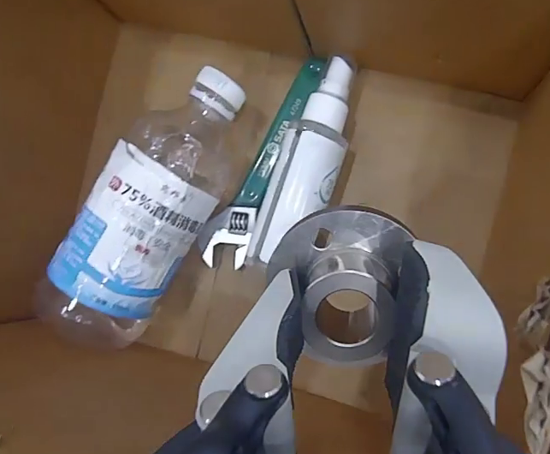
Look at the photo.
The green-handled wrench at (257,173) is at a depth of 28 centimetres.
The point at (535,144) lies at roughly 20 centimetres from the camera.
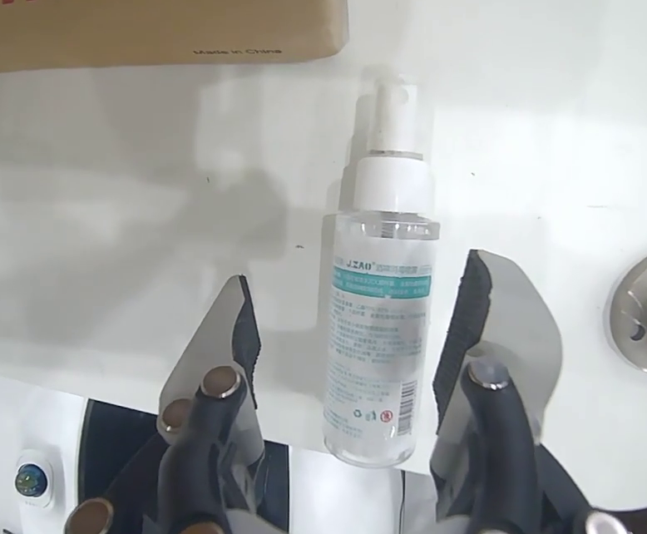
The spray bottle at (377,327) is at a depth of 14 centimetres.
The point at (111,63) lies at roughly 17 centimetres from the camera.
